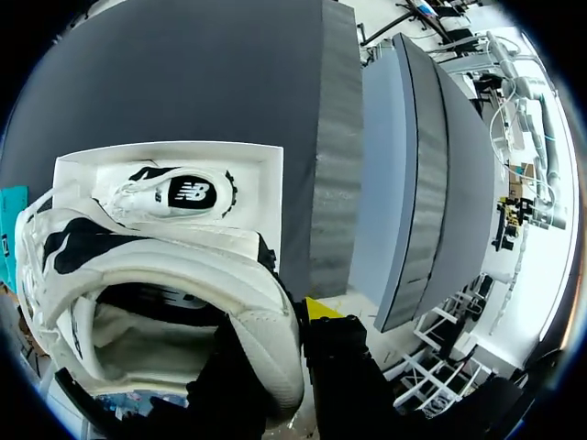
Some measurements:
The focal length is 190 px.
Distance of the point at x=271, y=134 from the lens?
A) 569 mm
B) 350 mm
B

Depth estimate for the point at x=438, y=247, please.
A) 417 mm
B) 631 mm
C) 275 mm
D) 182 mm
B

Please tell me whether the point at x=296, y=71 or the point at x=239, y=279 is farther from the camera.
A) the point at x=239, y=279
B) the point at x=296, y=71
B

